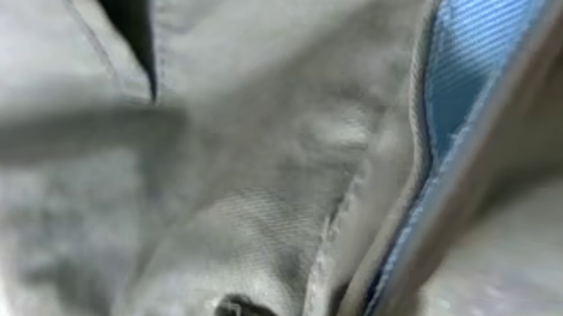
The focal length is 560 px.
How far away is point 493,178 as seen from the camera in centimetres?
12.3

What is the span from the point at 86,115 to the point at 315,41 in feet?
0.31

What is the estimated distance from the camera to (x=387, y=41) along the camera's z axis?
4.82 inches

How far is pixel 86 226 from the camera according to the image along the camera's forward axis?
0.21 meters

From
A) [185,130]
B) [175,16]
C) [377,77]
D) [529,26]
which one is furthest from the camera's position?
[185,130]

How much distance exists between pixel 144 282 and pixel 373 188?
100mm

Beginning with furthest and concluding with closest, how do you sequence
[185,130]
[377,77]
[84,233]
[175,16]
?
[84,233] → [185,130] → [175,16] → [377,77]

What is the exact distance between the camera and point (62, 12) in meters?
0.17

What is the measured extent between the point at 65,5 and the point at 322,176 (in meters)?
0.09

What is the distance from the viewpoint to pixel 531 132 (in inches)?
4.57

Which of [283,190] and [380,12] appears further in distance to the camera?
[283,190]

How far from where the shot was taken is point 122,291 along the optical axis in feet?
0.68

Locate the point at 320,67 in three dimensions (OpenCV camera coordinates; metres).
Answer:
(0.010, -0.022, 0.134)

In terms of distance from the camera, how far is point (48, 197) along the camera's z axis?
0.21m

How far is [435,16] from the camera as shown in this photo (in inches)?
4.48

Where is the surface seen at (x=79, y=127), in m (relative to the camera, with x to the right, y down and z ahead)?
(-0.067, -0.010, 0.195)

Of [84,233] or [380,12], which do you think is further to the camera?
[84,233]

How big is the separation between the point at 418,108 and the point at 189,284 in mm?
100

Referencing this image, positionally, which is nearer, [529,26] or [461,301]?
[529,26]

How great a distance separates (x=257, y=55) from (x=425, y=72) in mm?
45

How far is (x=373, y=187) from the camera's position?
0.445ft

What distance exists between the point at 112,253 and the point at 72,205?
0.02 m

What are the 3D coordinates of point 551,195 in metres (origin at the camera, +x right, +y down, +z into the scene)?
(0.060, 0.008, 0.118)
